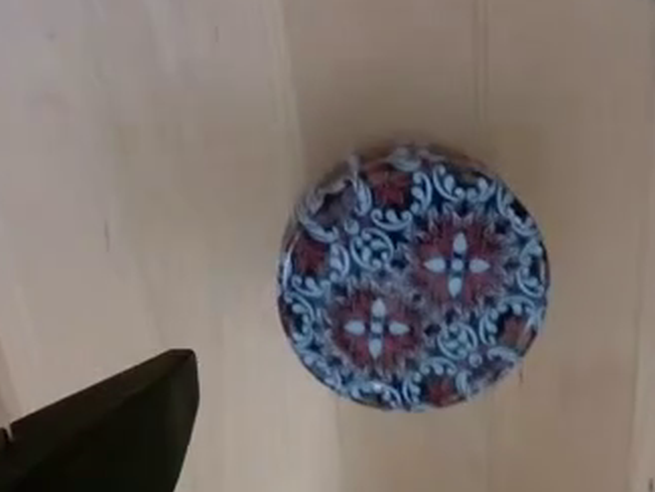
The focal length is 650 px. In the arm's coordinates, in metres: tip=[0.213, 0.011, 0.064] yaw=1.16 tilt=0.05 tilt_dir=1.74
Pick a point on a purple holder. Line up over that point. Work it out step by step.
Purple holder: pixel (414, 275)
Going straight down, the gripper lands at: (410, 299)
Gap right in the image ≈ 0.001 m
Gap up in the image ≈ 0.006 m
Image right, in the arm's axes = (cos(yaw), sin(yaw)) = (cos(1.16), sin(1.16)) = (0.399, 0.917)
Image up, in the arm's axes = (-sin(yaw), cos(yaw)) = (-0.917, 0.399)
Move = gap right × image right + gap up × image up = 0.001 × (0.399, 0.917) + 0.006 × (-0.917, 0.399) = (-0.005, 0.003) m
New position = tip + move = (0.213, 0.011) + (-0.005, 0.003) = (0.208, 0.014) m
Length of the move = √((-0.005)² + 0.003²) = 0.006 m
Lined up before the move (within 0.02 m)? 0.006 < 0.02, so yes
